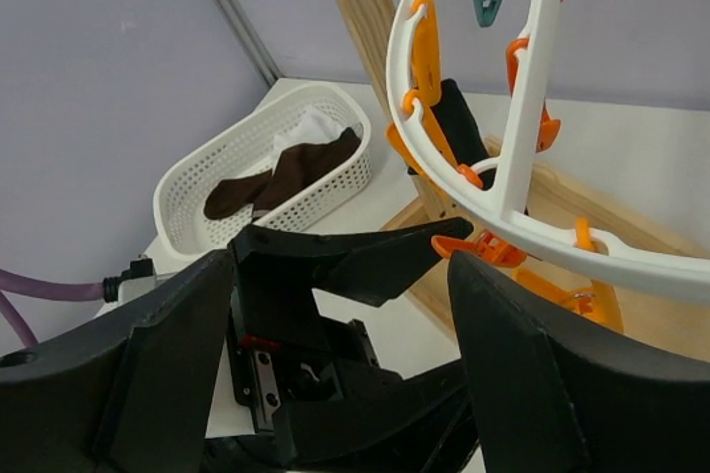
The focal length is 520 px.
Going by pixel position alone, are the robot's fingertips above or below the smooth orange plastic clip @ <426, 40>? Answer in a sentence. In the photo, the robot's fingertips are below the smooth orange plastic clip @ <426, 40>.
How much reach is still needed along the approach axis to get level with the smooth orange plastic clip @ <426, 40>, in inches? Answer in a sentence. It's 6.9in.
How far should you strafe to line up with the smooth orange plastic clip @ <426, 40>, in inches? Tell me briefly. Just about 1.9in to the right.
